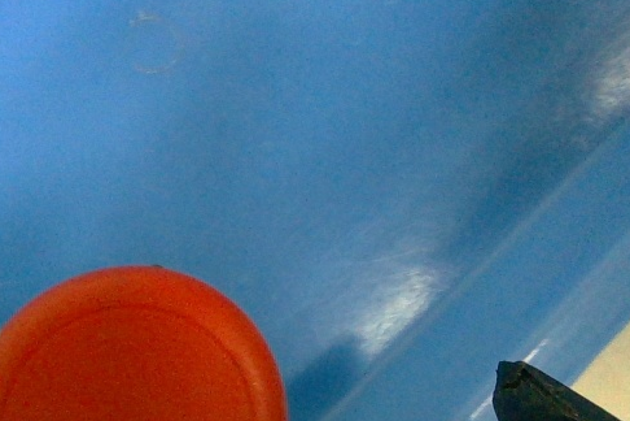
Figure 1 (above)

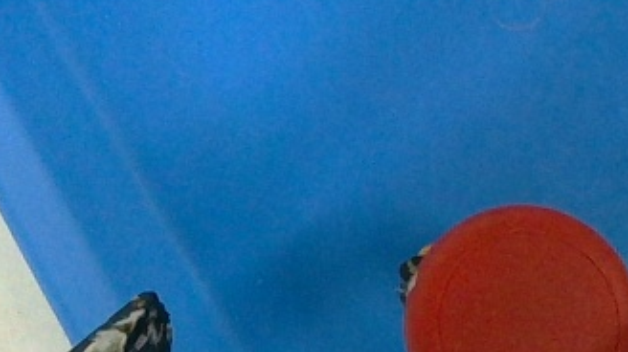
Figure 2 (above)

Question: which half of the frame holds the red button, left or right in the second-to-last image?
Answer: Left.

